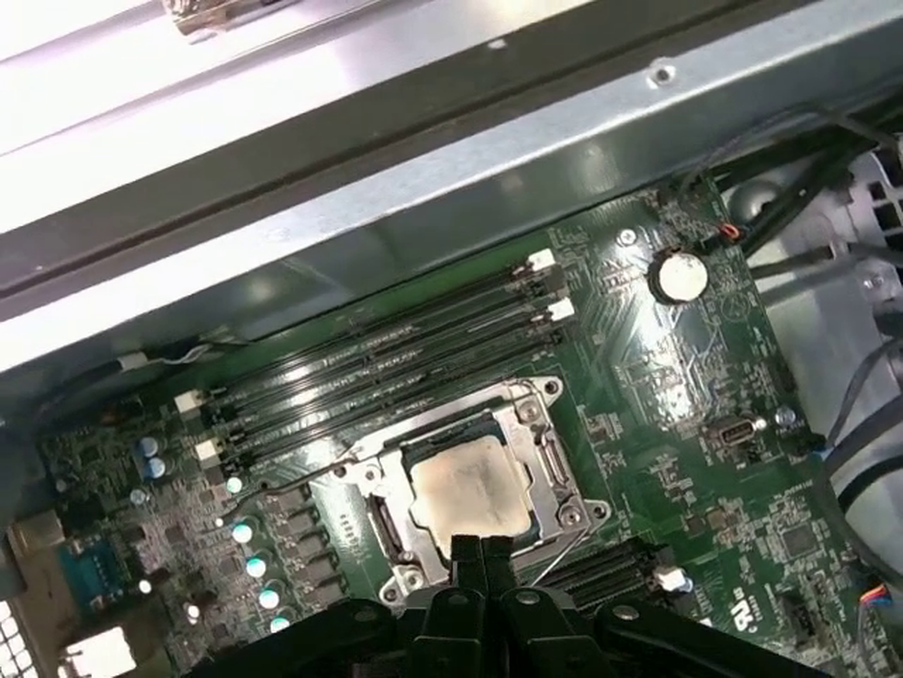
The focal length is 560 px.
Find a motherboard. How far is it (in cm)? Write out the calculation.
Position in the image: (574, 391)
Edges: (160, 645), (802, 416)
Size in pixels = √((802 − 160)² + (645 − 416)²) = 682 px
Real size ≈ 28.5 cm
Depth = focal length × real size ÷ size in pixels = 560 × 28.5 ÷ 682 = 23.4 cm
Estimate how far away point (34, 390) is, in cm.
16.5
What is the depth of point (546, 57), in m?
0.082
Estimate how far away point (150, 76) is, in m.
0.254
